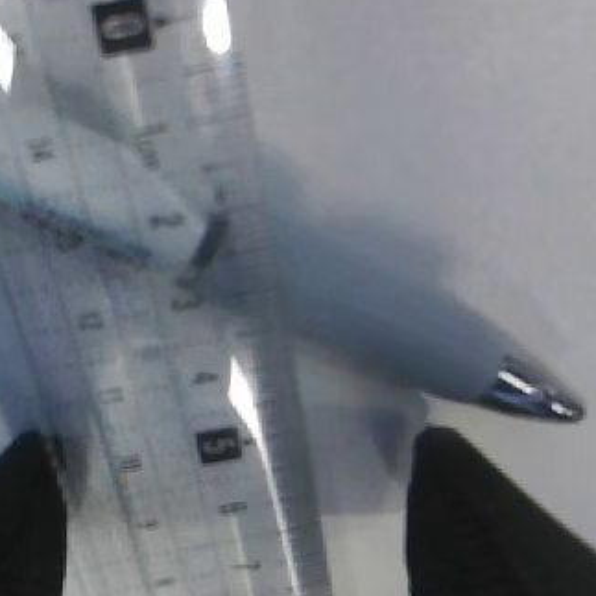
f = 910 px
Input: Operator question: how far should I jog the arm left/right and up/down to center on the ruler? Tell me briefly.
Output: You'd go 8 mm to the left and 22 mm up.
